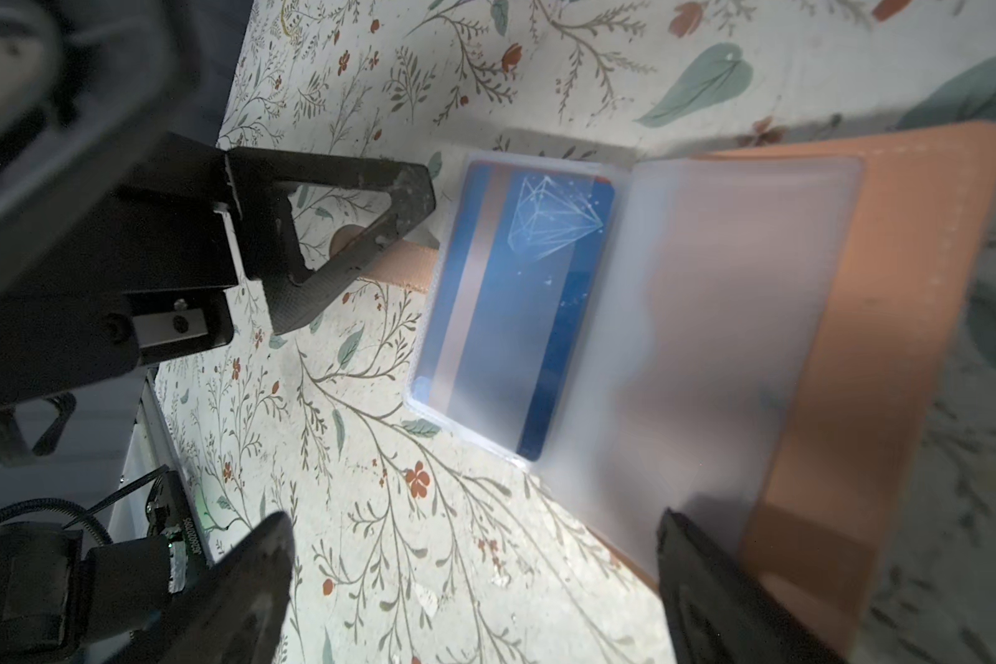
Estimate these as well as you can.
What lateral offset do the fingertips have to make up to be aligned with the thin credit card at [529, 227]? right 2.0 centimeters
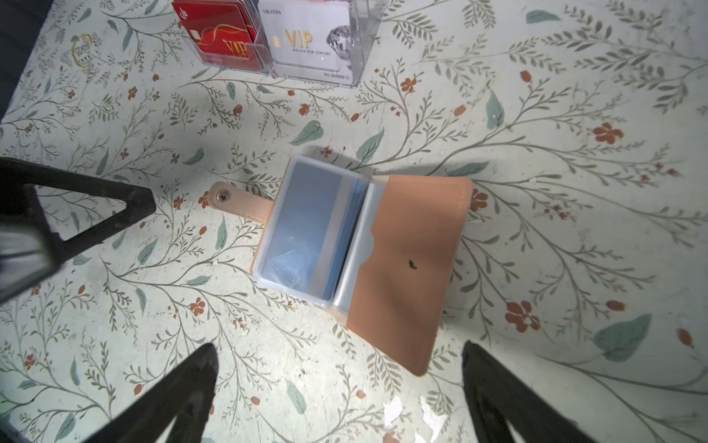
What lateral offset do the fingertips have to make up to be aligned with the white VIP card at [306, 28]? left 2.5 centimeters
